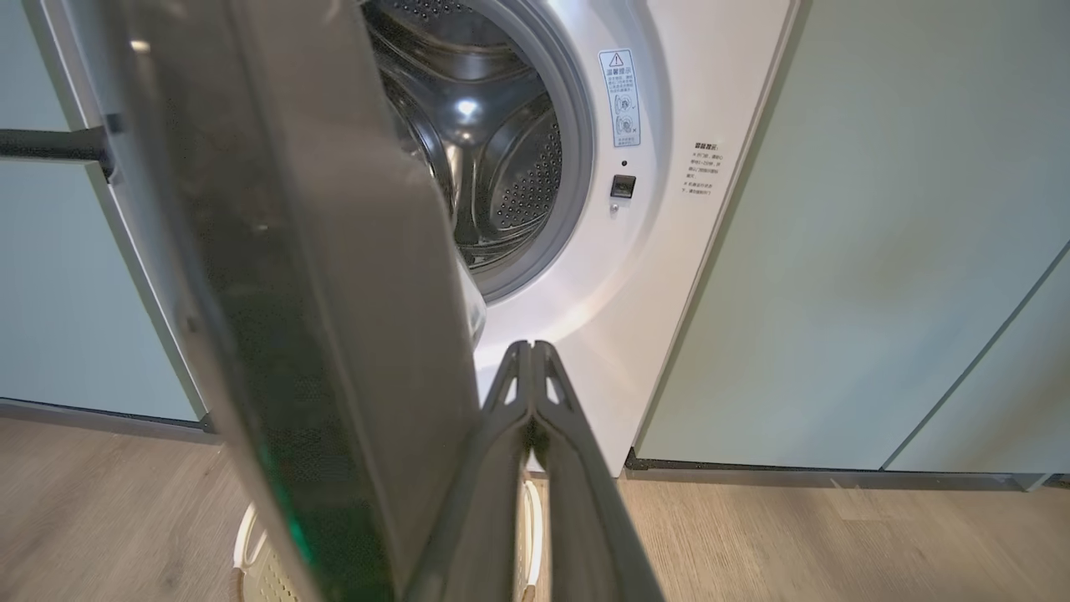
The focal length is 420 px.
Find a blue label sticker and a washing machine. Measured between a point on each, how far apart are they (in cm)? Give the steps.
Blue label sticker: pixel (619, 69), depth ≈ 36.1 cm
Washing machine: pixel (578, 105), depth ≈ 38.0 cm
Offset in the image plane ≈ 4.2 cm
Depth offset = 38.0 - 36.1 = 1.9 cm
Total distance = sqrt(offset in the image plane^2 + depth offset^2) = sqrt(4.2^2 + 1.9^2) = 4.6 cm
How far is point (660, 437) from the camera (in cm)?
60.2
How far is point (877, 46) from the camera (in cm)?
33.4
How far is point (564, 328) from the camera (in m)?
0.50
